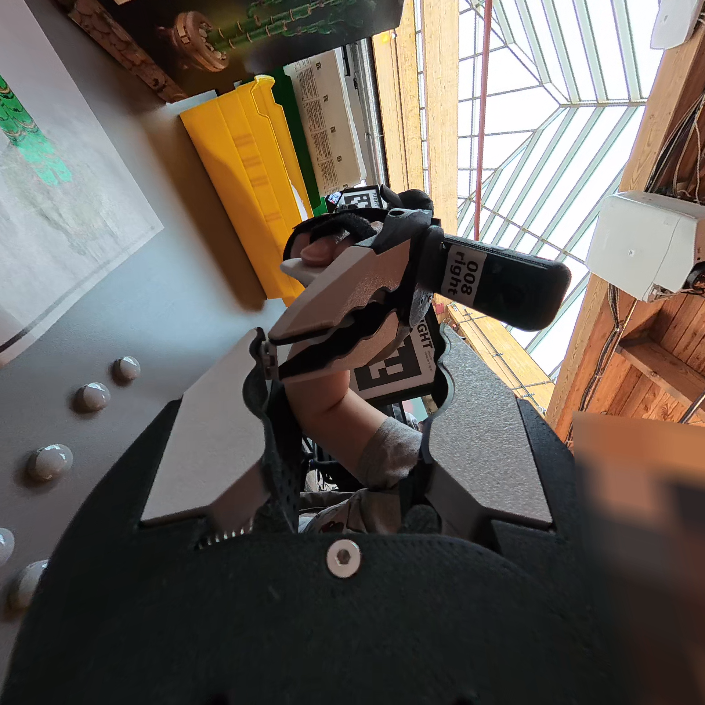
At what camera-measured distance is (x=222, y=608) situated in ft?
0.147

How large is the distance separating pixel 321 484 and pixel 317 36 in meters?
1.806

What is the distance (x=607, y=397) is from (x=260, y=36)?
4.432m

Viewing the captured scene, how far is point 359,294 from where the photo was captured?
0.458 ft

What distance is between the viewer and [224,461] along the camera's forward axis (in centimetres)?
7.1

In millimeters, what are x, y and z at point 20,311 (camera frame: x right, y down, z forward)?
(-155, -19, 138)

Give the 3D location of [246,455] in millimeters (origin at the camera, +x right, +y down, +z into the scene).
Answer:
(-26, 25, 72)

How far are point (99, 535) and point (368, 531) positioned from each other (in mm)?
402

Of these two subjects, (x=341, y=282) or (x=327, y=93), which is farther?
(x=327, y=93)

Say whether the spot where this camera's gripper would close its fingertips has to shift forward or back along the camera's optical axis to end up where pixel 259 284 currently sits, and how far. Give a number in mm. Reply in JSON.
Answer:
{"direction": "forward", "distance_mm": 350}

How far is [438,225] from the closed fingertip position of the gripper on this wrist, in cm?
10.6

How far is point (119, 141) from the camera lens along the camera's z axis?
23.6 centimetres

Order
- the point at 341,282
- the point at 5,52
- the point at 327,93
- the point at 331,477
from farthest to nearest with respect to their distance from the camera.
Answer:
the point at 331,477, the point at 327,93, the point at 5,52, the point at 341,282

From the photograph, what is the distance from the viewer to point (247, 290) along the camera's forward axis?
44.1 centimetres

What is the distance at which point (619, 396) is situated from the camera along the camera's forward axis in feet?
11.059

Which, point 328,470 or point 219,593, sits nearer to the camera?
point 219,593

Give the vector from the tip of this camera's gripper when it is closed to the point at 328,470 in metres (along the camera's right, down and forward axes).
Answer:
(-0.121, 0.620, 1.364)

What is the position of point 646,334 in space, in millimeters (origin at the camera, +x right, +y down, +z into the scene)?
(2851, -176, 2868)

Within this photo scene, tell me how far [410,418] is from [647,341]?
272.2cm

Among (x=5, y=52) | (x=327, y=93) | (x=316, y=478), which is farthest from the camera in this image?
(x=316, y=478)

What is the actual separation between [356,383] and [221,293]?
415 mm

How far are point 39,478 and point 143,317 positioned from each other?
4.74 inches

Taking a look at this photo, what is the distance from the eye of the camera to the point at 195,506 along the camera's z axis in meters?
0.062

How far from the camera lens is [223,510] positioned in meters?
0.064

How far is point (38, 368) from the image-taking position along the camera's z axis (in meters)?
0.143

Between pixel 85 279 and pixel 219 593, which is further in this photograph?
pixel 85 279

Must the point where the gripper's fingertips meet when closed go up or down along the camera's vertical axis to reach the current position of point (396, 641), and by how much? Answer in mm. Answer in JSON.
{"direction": "down", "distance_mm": 55}
